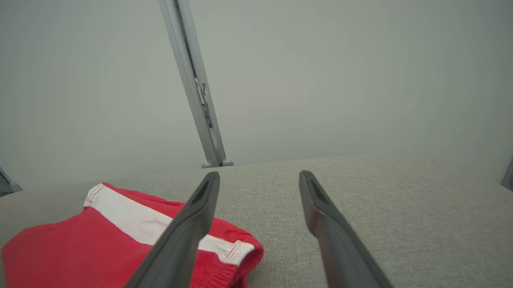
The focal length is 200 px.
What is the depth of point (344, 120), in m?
0.608
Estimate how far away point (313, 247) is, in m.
0.201
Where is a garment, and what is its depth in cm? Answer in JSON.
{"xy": [79, 248], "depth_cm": 22.6}
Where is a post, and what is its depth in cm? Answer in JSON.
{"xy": [196, 88], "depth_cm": 61.7}
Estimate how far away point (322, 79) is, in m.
0.560
